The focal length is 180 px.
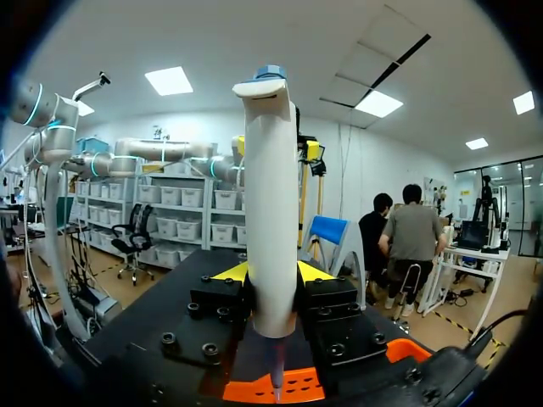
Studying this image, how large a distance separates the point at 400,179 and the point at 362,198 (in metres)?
1.131

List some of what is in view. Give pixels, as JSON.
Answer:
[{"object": "pipette", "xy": [271, 237]}, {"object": "bin", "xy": [293, 387]}]

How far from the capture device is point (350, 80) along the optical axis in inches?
68.05

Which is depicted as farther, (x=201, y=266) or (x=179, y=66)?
(x=179, y=66)

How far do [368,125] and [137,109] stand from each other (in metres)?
4.378

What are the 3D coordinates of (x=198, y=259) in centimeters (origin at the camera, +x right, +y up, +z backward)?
(-37.9, -30.3, -80.0)

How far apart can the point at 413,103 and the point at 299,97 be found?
1788 mm

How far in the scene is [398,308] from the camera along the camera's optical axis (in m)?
1.053

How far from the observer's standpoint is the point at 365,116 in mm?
2567

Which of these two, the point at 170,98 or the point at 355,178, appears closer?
the point at 170,98

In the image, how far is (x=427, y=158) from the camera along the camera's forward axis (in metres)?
3.222

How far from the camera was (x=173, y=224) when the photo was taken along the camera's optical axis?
203.1cm

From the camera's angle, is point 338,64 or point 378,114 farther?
point 378,114

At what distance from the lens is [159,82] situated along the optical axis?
1703 millimetres

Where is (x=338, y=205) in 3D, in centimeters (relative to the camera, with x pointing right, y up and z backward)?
(106.1, -10.9, -285.2)

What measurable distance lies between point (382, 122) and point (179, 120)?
11.954 ft

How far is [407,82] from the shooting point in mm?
1404

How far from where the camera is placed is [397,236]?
125.2 cm
